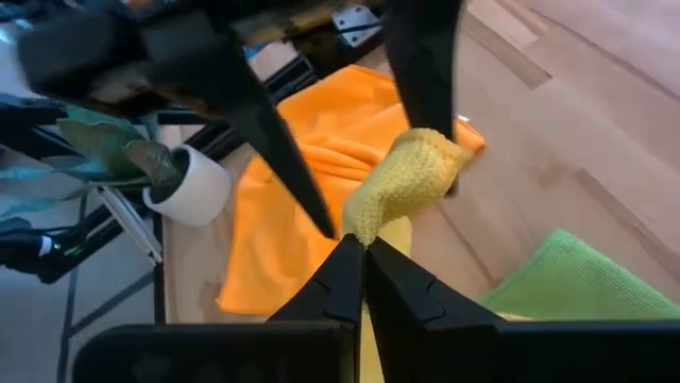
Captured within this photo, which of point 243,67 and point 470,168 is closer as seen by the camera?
point 243,67

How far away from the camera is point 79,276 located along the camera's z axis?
213.4cm

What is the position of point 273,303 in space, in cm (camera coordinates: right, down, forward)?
(-7.0, 12.4, 37.7)

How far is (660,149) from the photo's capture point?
0.901 feet

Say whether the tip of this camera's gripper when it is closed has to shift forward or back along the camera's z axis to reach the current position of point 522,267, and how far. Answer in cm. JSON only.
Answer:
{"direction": "forward", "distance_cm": 17.5}

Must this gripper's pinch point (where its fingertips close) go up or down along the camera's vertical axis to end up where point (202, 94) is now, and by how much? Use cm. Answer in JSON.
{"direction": "up", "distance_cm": 4.8}

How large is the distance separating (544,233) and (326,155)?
221 millimetres

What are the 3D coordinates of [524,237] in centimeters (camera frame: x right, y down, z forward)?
(16.0, 4.1, 29.4)

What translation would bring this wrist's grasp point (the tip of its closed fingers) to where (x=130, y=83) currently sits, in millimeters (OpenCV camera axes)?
(-86, -57, 15)

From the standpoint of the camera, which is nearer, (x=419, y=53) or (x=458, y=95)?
(x=419, y=53)

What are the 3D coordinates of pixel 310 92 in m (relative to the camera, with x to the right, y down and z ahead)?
(-0.036, -0.131, 0.460)

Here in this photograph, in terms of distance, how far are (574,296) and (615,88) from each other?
7.65 inches

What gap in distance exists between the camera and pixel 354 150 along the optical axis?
37.7 cm

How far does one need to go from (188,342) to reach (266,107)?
8.8cm

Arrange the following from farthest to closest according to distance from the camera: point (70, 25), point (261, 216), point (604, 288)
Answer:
point (261, 216) > point (604, 288) > point (70, 25)

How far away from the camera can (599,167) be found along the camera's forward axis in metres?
0.29

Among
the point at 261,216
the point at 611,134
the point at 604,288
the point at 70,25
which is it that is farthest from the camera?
the point at 261,216

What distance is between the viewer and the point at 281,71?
0.54 m

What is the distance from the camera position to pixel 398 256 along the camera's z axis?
0.09m

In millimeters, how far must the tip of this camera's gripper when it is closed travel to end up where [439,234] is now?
238

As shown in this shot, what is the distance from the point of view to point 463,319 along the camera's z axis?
0.197 ft

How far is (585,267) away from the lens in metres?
0.26

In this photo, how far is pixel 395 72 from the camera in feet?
0.47

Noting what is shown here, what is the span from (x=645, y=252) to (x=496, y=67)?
229 millimetres

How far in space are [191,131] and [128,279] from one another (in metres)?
1.65

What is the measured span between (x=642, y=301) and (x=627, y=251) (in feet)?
0.12
